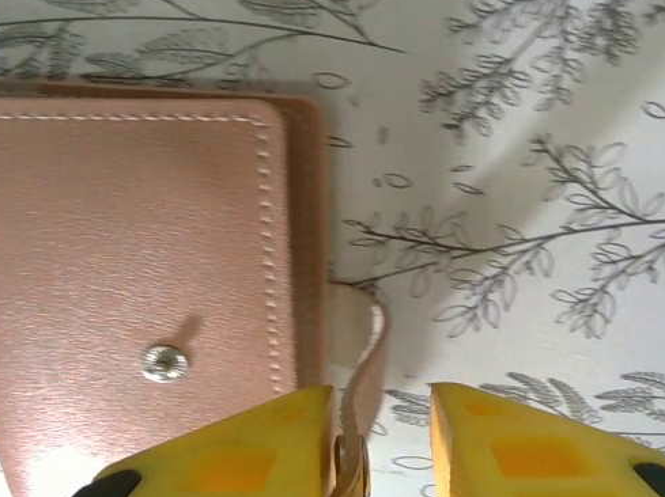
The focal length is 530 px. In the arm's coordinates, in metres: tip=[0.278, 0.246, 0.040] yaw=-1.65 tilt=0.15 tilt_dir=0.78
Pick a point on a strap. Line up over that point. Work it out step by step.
Strap: pixel (361, 318)
Going straight down, the gripper lands at: (396, 325)
Gap right in the picture ≈ -0.007 m
Gap up in the picture ≈ 0.002 m
Picture right, in the arm's axes = (cos(yaw), sin(yaw)) = (cos(-1.65), sin(-1.65)) = (-0.079, -0.997)
Picture up, in the arm's axes = (-sin(yaw), cos(yaw)) = (0.997, -0.079)
Move = gap right × picture right + gap up × picture up = -0.007 × (-0.079, -0.997) + 0.002 × (0.997, -0.079) = (0.003, 0.007) m
Goal = tip + move = (0.278, 0.246) + (0.003, 0.007) = (0.281, 0.253) m
Length of the move = √(0.003² + 0.007²) = 0.008 m
Lined up before moving (within 0.02 m)? 0.008 < 0.02, so yes
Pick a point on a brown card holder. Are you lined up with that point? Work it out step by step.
Brown card holder: pixel (133, 230)
Going straight down, the gripper lands at: (396, 325)
Gap right in the picture ≈ -0.046 m
Gap up in the picture ≈ 0.030 m
Picture right, in the arm's axes = (cos(yaw), sin(yaw)) = (cos(-1.65), sin(-1.65)) = (-0.079, -0.997)
Picture up, in the arm's axes = (-sin(yaw), cos(yaw)) = (0.997, -0.079)
Move = gap right × picture right + gap up × picture up = -0.046 × (-0.079, -0.997) + 0.030 × (0.997, -0.079) = (0.034, 0.043) m
Goal = tip + move = (0.278, 0.246) + (0.034, 0.043) = (0.312, 0.289) m
Length of the move = √(0.034² + 0.043²) = 0.055 m
Lined up (within 0.02 m)? 0.055 ≥ 0.02, so no
